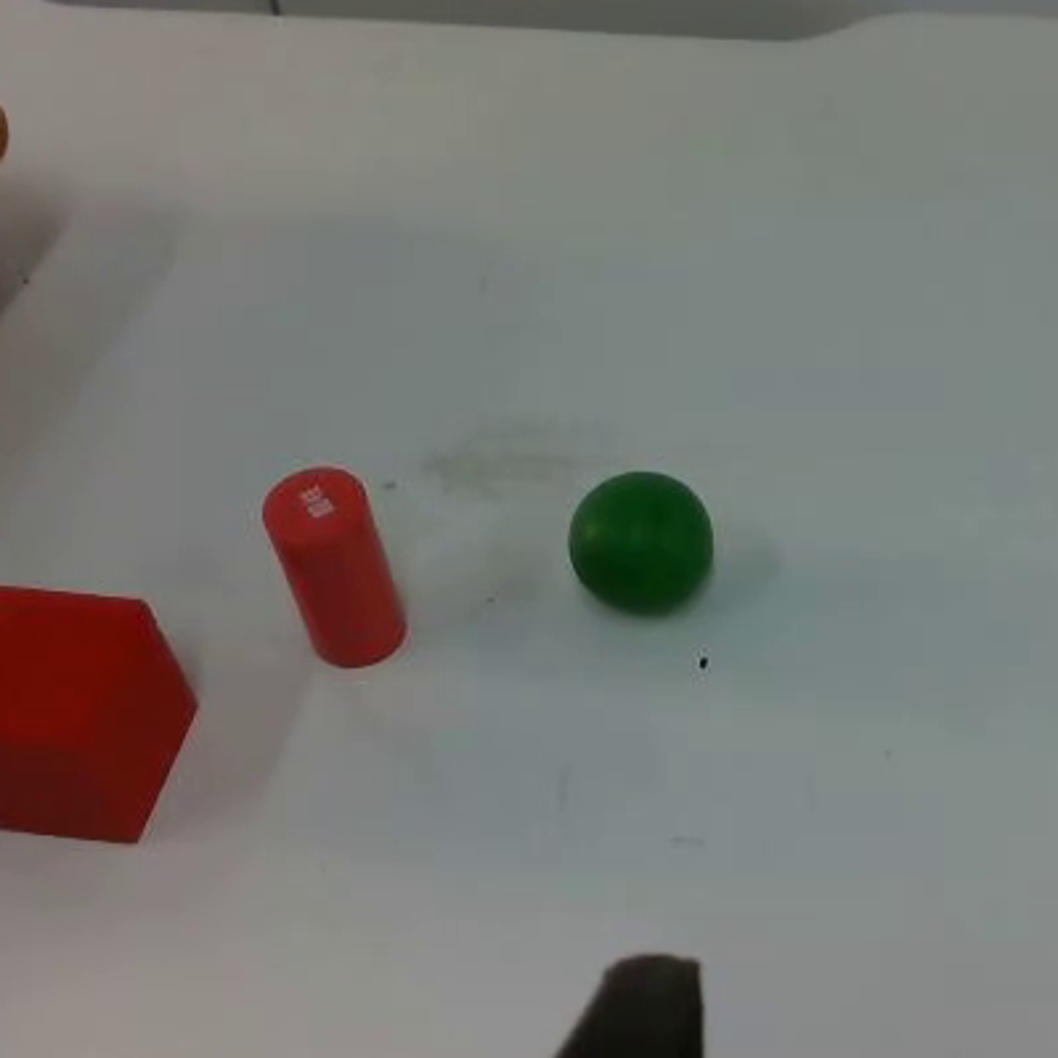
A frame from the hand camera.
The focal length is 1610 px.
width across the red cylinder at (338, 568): 0.028 m
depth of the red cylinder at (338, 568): 0.461 m
